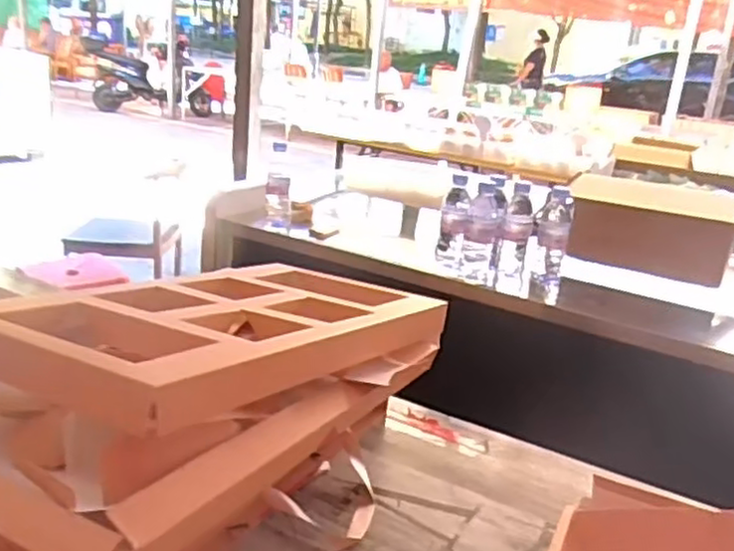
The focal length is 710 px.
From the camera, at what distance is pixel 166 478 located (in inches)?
19.18

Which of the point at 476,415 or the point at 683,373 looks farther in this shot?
the point at 476,415

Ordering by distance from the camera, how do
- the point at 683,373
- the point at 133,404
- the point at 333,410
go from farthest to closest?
1. the point at 683,373
2. the point at 333,410
3. the point at 133,404

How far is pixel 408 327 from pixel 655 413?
2.112 feet

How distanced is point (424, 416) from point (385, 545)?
0.994 feet

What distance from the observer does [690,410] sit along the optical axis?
1194mm

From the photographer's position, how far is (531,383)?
1.33 meters

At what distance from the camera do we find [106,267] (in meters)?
2.50

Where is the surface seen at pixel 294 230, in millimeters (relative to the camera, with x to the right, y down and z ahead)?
(-163, -103, 1615)

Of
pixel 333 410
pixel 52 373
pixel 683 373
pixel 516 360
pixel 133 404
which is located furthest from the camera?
pixel 516 360

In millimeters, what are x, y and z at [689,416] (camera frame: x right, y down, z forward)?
(542, 236, 1196)

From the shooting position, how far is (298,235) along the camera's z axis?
161.7 centimetres

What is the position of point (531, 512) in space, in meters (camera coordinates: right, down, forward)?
(0.188, 0.271, 0.813)

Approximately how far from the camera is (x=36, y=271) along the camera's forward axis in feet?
7.78

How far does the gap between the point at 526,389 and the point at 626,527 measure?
0.62 meters

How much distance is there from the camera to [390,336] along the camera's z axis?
0.77 metres

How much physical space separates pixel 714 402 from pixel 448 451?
20.10 inches

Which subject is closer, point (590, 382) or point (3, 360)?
point (3, 360)

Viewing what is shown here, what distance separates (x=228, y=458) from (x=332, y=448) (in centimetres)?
38.5

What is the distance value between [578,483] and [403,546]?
0.862 ft

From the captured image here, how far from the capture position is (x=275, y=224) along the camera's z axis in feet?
5.32

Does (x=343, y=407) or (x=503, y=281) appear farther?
(x=503, y=281)

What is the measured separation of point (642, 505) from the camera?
28.13 inches
